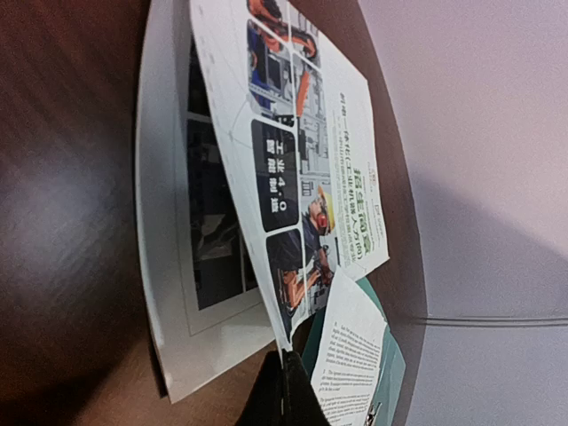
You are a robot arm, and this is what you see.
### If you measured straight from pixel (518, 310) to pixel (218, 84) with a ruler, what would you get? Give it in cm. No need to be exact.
~110 cm.

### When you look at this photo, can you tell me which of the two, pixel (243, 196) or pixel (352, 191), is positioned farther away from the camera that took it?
Pixel (352, 191).

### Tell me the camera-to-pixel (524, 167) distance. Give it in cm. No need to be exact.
~43 cm.

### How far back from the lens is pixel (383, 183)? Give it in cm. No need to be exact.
~36 cm.

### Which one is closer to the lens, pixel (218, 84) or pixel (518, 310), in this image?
Pixel (218, 84).

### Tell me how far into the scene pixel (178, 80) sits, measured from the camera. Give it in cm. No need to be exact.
~10 cm.

